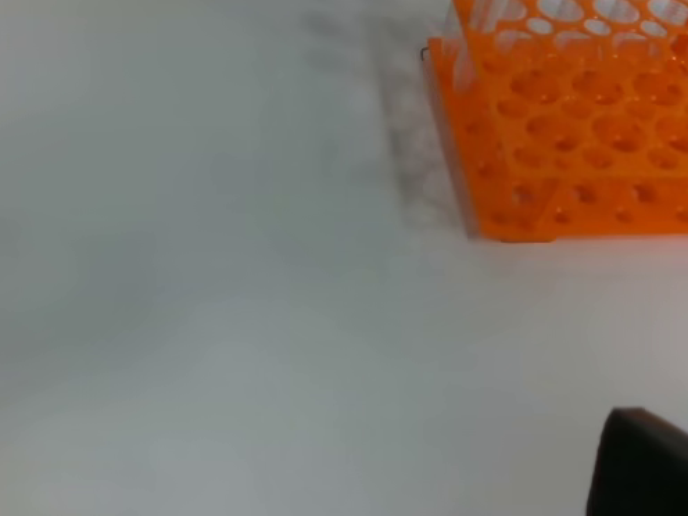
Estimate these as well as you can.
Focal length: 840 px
In a straight line, how far is the rack at (579, 136) from the fingertips? (in meters) Roughly is fine.
~0.35 m
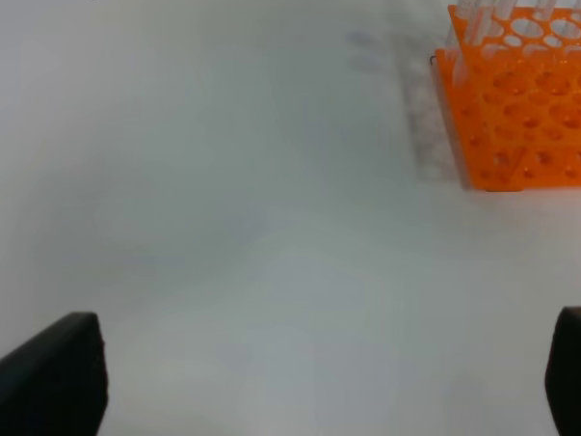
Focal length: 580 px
In a straight line, how far is the orange test tube rack at (532, 118) from the fingertips? (in meters) Roughly is fine.
~0.35 m
